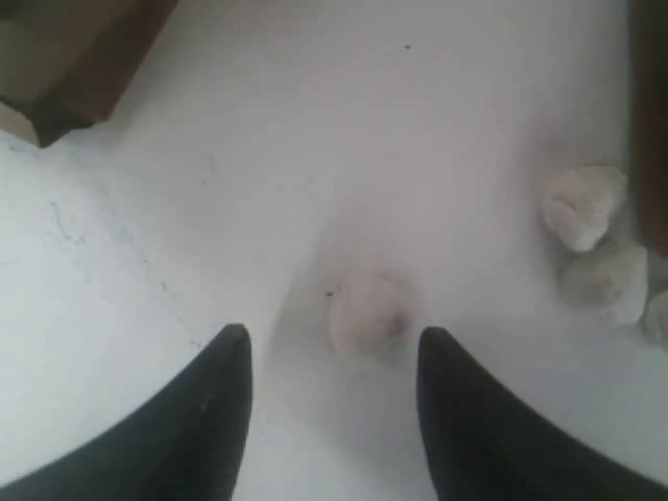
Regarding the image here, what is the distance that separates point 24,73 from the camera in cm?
10.1

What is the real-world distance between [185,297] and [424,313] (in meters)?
0.062

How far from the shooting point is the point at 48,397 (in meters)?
0.134

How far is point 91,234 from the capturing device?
0.440 ft

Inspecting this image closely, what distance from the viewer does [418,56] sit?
0.439ft

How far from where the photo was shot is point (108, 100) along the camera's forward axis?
13.1cm

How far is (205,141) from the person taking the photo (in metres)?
0.134

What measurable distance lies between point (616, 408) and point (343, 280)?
0.076 meters

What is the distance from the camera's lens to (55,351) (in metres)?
0.134

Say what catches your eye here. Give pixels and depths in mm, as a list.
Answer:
- crumb (367, 310): 133 mm

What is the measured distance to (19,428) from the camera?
13.4 cm

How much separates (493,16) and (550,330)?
8.2cm

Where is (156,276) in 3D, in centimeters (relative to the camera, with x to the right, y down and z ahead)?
(-4.6, 1.3, 13.4)

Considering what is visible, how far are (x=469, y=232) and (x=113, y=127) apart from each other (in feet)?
0.315

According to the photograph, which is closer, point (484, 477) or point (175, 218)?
point (484, 477)

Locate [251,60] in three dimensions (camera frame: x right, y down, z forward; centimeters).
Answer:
(-2.1, -4.4, 13.4)
